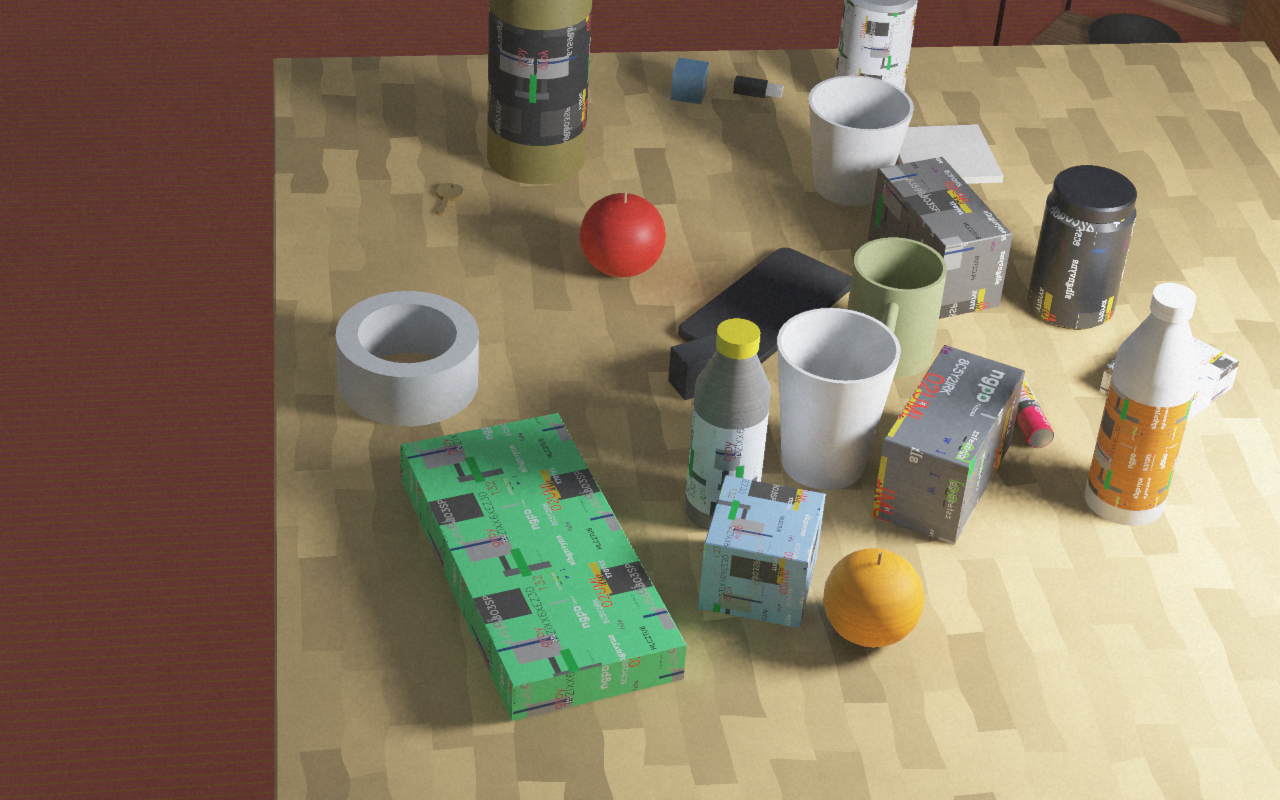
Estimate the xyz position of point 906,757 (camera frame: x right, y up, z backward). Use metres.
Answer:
(0.176, -0.236, -1.508)

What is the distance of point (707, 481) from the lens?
164.5cm

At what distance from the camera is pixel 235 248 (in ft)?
10.470

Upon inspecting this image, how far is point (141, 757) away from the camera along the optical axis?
96.53 inches

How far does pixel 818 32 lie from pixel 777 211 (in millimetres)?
1812

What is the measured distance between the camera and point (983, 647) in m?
1.593

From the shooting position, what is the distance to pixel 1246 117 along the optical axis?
7.125ft

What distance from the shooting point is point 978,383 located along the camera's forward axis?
1704mm

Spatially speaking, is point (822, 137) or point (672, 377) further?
point (822, 137)

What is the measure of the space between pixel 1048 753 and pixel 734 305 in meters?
0.515

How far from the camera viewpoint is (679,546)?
1657 mm

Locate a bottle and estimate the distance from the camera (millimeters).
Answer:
[1145, 412], 1636 millimeters

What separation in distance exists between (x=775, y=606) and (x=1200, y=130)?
0.812m

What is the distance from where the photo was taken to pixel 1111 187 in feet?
6.031

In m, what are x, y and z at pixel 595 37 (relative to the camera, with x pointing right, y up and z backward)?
(-0.072, 0.588, -3.702)

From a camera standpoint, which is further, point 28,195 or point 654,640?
point 28,195

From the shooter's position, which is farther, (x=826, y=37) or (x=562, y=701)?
(x=826, y=37)

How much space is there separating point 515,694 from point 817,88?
0.728 m
